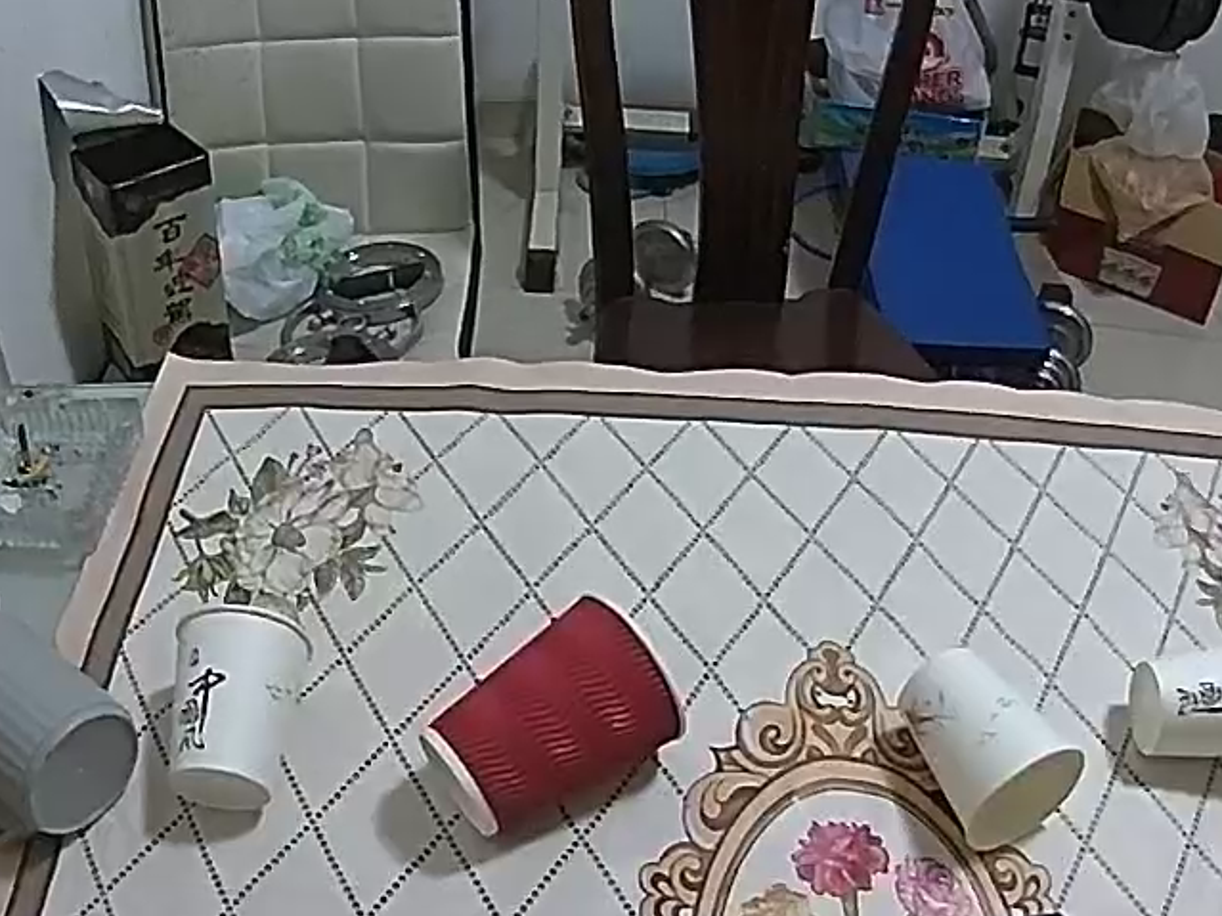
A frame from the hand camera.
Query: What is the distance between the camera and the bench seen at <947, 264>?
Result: I'd say 1741 millimeters.
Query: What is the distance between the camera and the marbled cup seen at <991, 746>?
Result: I'd say 532 millimeters.
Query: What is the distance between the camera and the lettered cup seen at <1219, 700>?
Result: I'd say 549 millimeters.
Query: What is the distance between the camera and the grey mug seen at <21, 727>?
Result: I'd say 541 millimeters.
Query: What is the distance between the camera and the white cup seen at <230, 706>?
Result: I'd say 570 millimeters.
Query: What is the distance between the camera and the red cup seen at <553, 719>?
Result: I'd say 550 millimeters.
